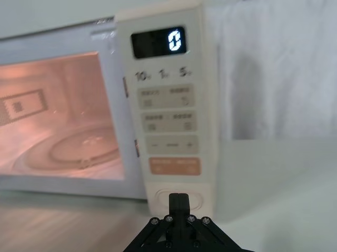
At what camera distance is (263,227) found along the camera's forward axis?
24.9 cm

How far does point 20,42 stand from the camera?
22.2 centimetres

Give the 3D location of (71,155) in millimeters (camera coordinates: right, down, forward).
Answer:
(-174, 52, 373)

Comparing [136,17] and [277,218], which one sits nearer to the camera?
[136,17]

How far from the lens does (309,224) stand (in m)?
0.246

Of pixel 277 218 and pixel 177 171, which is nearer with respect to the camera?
pixel 177 171

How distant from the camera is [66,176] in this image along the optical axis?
28.2 centimetres

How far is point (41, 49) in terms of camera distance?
0.220 metres

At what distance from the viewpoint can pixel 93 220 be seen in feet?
0.952

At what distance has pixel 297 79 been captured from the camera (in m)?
0.483

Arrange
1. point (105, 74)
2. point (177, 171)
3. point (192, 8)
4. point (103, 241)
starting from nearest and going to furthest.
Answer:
point (192, 8) < point (105, 74) < point (177, 171) < point (103, 241)

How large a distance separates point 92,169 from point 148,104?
6.33 inches

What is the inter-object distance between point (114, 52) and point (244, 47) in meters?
0.381

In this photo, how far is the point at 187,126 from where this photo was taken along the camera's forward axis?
21.2 cm

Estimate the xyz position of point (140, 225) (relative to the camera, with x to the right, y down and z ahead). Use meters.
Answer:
(-0.037, 0.131, 0.272)

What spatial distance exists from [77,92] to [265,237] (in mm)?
492

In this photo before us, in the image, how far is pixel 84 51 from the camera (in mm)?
210

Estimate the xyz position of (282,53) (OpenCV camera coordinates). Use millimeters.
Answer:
(262, -170, 471)

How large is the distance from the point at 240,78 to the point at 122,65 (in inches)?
15.05

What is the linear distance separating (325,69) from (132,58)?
0.474 m

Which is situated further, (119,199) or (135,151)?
(119,199)

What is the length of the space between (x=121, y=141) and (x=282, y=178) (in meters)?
0.266

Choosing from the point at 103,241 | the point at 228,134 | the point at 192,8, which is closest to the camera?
the point at 192,8
